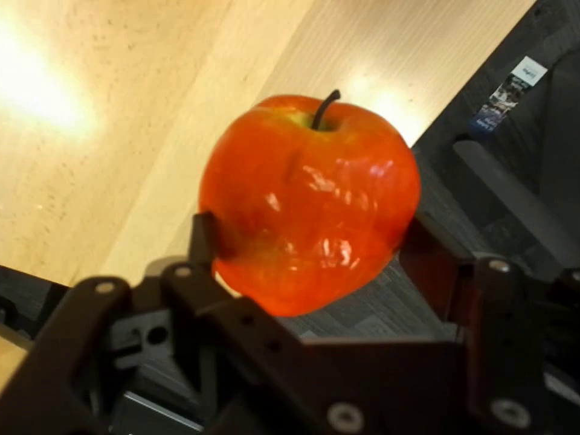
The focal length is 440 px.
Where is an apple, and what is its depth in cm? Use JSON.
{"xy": [309, 192], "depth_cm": 13.9}
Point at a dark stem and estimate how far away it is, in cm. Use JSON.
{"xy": [315, 125], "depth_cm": 15.7}
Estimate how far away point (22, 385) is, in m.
0.080
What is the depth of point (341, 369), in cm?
8.2
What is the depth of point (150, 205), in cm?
35.5
